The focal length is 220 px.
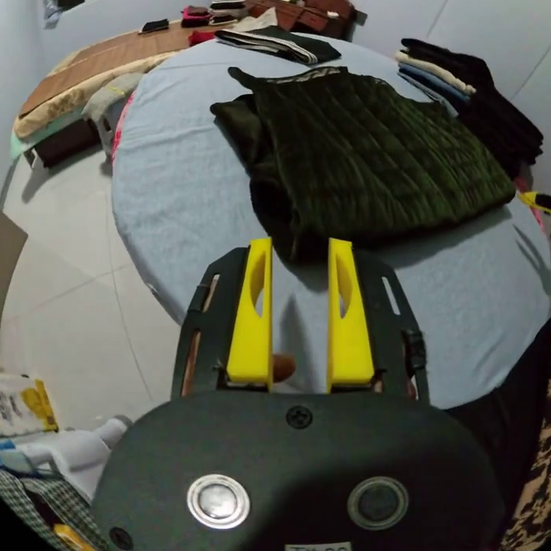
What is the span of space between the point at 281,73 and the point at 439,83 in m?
0.66

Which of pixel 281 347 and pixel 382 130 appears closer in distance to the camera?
pixel 281 347

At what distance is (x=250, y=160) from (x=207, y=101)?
0.24 metres

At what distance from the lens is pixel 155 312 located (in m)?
1.04

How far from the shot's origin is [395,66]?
2.130 feet

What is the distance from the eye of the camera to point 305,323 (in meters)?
0.25

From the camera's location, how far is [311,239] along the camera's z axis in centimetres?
24.8

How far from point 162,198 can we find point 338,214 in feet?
0.79

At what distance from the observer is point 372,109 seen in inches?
14.38

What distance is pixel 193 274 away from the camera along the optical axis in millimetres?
250

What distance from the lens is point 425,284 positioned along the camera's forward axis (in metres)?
0.28

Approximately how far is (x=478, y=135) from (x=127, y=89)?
180.6 cm

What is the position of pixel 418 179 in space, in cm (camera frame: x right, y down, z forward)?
(23.4, -15.3, 28.8)

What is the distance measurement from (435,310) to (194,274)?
332 mm

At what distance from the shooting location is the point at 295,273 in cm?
26.5

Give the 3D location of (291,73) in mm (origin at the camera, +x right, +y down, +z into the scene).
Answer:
(29, -557, 448)

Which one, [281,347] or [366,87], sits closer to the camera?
[281,347]

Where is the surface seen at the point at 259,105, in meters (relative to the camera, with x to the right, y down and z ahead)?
(-0.035, -0.288, 0.306)

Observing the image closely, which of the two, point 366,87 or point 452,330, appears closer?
point 452,330

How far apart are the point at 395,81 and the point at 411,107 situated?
12.74 inches

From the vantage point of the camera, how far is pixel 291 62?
1.572 feet
